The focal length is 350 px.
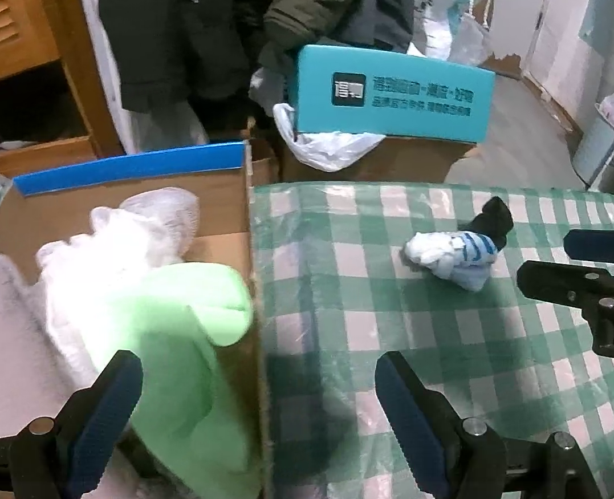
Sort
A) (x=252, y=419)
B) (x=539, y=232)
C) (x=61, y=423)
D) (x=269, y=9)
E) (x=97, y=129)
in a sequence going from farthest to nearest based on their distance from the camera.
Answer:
(x=97, y=129) → (x=269, y=9) → (x=539, y=232) → (x=252, y=419) → (x=61, y=423)

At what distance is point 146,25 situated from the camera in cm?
39.8

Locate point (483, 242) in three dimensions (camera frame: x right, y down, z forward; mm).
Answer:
(169, -7, 302)

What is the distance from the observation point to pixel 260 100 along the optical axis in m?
0.601

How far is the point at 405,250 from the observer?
0.341 meters

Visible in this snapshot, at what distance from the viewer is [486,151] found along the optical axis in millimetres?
1064

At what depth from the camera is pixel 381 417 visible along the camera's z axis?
0.245 metres

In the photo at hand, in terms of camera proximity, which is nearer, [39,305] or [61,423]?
[61,423]

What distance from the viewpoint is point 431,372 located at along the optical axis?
277 millimetres

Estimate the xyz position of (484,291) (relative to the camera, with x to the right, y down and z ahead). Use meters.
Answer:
(0.188, 0.042, 0.332)

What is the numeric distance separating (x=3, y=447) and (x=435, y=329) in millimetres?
316

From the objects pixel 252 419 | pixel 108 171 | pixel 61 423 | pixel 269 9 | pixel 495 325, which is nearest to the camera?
pixel 61 423

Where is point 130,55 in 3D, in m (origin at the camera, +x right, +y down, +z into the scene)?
(-0.259, -0.304, 0.425)

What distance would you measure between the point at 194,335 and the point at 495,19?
186.5cm

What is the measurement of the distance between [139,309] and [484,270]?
11.63 inches

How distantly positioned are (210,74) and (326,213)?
0.330m

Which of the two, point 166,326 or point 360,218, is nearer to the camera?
point 166,326

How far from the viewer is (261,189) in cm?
36.1

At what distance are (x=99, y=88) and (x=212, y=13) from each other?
0.358m

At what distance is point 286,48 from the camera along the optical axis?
0.427 metres

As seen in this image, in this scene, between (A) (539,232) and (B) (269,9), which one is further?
(B) (269,9)

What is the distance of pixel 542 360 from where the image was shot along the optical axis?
295mm

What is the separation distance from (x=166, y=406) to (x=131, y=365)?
0.098 metres
